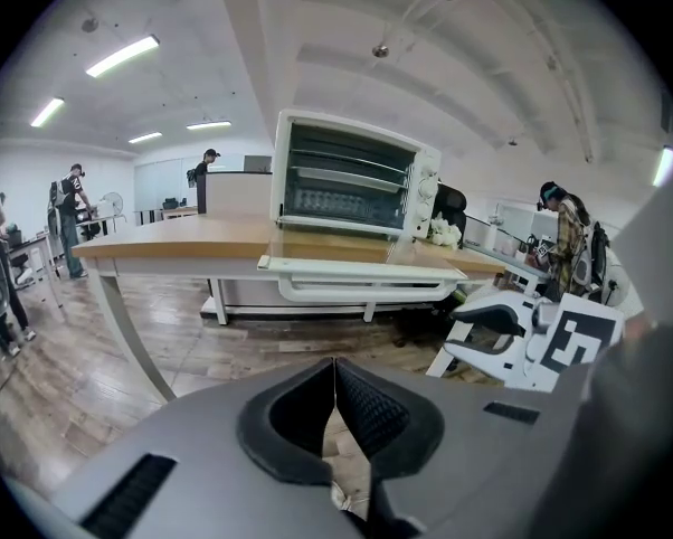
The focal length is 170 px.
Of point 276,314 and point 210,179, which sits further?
point 276,314

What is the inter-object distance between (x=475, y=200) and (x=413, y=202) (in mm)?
5905

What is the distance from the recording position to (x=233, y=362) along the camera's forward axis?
2.515ft

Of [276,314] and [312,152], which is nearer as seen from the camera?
[312,152]

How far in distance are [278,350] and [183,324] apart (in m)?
0.744

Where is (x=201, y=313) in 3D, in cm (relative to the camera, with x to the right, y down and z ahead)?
(-97.7, 31.4, 100.3)

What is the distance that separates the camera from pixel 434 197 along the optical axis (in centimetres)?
41.2

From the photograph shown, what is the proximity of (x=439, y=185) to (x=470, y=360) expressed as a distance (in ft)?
4.269

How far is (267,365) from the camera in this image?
0.812 metres

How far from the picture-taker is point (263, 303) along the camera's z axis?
115.0 cm

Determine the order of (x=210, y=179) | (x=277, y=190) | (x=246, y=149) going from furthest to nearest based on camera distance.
(x=246, y=149), (x=210, y=179), (x=277, y=190)

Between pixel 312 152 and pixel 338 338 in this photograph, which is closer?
pixel 312 152

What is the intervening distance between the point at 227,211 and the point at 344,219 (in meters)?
0.832

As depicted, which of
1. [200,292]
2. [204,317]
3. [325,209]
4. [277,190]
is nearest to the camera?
[277,190]

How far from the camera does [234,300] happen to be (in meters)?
1.072

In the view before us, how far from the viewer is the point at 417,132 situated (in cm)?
372.0

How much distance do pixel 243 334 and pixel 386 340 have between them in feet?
3.274

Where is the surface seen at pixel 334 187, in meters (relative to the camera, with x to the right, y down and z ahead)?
(-0.004, -0.199, 0.385)

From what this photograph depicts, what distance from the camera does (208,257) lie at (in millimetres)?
229

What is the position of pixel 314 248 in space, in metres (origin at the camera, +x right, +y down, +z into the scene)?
(-0.034, -0.033, 0.263)

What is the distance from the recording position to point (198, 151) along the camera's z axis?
11.615ft

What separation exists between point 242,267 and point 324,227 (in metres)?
0.221

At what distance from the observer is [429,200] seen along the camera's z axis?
1.352 ft
